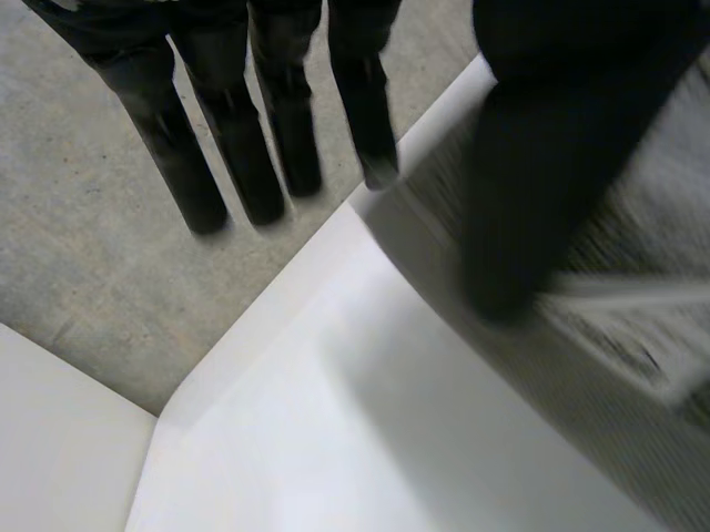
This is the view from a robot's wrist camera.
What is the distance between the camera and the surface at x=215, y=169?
Looking through the camera, the surface at x=215, y=169 is about 47.7 centimeters away.

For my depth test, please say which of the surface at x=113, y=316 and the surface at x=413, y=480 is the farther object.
Given the surface at x=113, y=316 and the surface at x=413, y=480, the farther one from the lens is the surface at x=113, y=316.

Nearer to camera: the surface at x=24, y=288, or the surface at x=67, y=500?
In the depth comparison of the surface at x=24, y=288 and the surface at x=67, y=500, the closer one is the surface at x=67, y=500.

